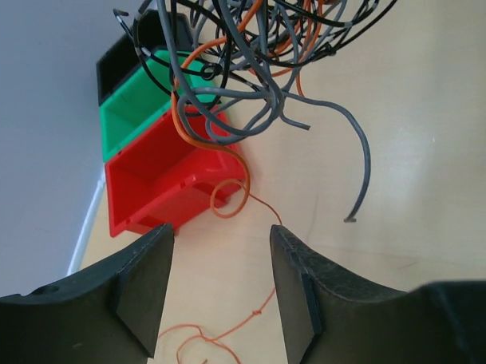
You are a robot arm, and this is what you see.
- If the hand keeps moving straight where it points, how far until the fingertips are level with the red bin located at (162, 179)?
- It's 24.2 centimeters.
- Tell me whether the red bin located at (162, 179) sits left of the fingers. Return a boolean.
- true
